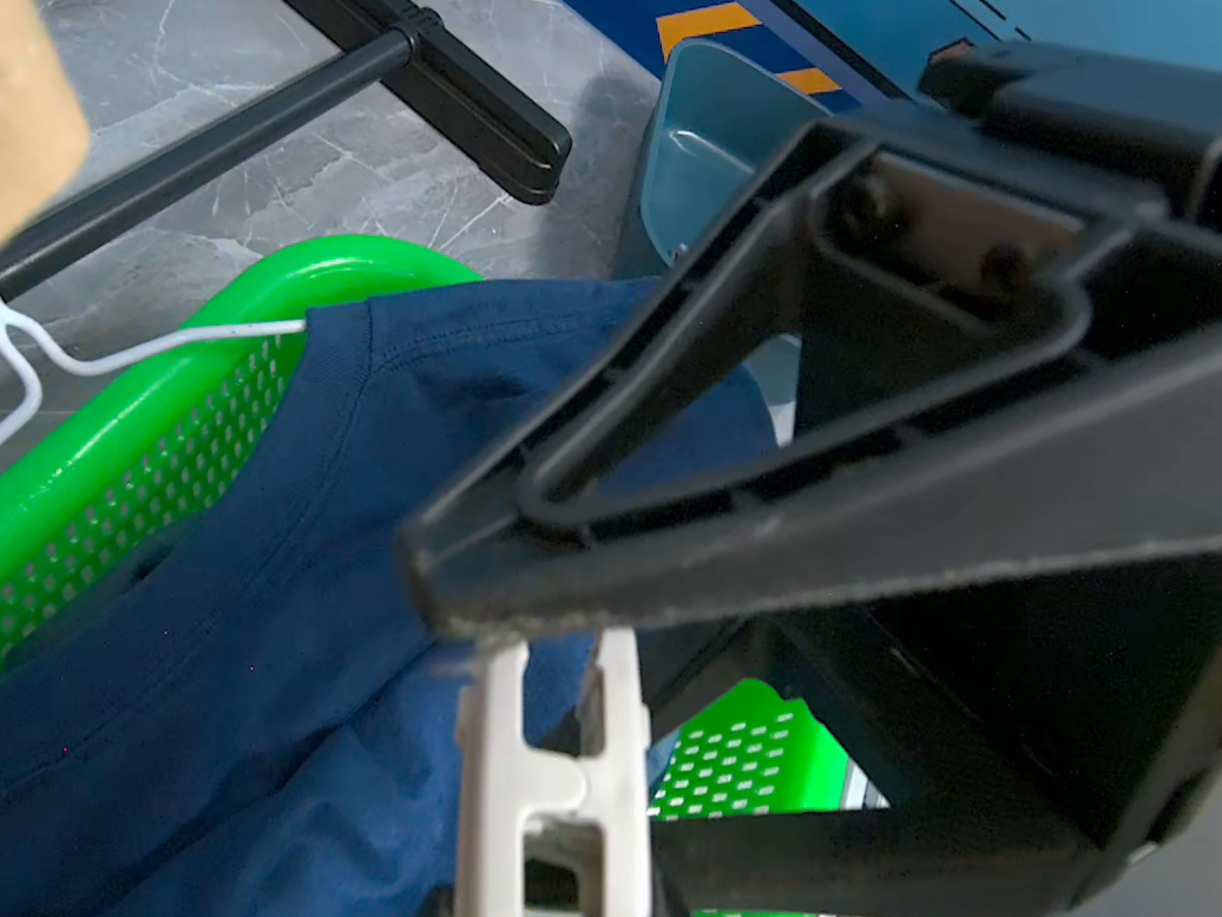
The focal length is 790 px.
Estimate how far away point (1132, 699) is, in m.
0.10
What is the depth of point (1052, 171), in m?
0.09
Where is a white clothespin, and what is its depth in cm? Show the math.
Location: (497, 883)
Opposite edges: (455, 912), (652, 910)
Apparent size = √((652 - 455)² + (912 - 910)²) = 197 px
Actual size ≈ 2.0 cm
Distance = focal length × actual size / apparent size = 790 × 2.0 / 197 = 8.0 cm
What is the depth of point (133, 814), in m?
0.19
